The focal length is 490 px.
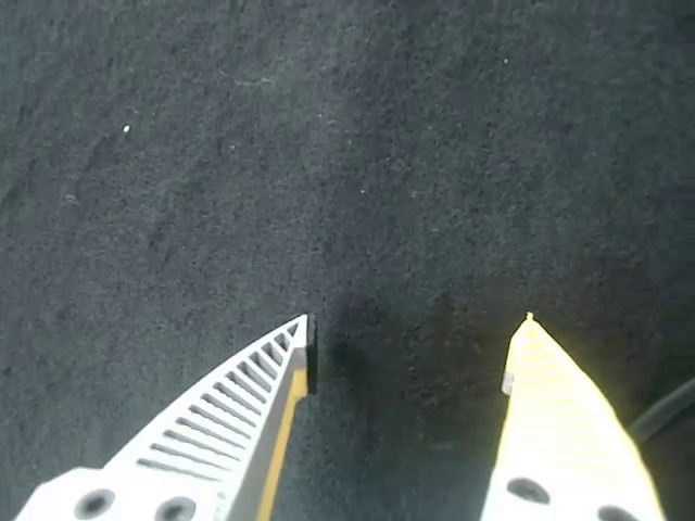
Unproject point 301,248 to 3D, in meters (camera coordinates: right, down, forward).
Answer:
(-0.010, -0.002, 0.138)

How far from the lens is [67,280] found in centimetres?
16.1

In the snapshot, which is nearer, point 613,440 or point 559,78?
point 613,440

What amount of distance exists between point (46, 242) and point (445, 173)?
0.428ft

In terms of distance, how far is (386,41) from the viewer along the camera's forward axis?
0.436 ft

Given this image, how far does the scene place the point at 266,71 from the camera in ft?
0.468

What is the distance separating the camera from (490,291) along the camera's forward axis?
0.124 metres

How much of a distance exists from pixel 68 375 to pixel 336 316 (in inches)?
3.64

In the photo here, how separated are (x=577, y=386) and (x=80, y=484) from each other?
0.270ft

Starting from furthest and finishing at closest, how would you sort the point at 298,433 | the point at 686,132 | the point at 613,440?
the point at 298,433, the point at 686,132, the point at 613,440

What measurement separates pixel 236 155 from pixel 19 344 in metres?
0.099

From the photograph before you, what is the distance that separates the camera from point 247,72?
144 millimetres

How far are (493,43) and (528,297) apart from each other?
64 mm

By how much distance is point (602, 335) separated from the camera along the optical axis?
0.117m

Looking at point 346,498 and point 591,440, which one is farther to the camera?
point 346,498

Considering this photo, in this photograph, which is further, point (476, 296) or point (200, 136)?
point (200, 136)

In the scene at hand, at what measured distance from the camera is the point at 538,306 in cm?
12.1

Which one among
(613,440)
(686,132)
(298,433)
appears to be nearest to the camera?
(613,440)

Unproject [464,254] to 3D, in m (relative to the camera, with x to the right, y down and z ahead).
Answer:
(0.032, 0.000, 0.126)

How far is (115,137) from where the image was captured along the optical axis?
0.516ft

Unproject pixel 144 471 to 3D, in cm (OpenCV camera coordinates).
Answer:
(-3.0, 3.4, 7.8)

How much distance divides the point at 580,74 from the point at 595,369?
0.232 ft

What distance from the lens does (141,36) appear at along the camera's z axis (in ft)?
0.509
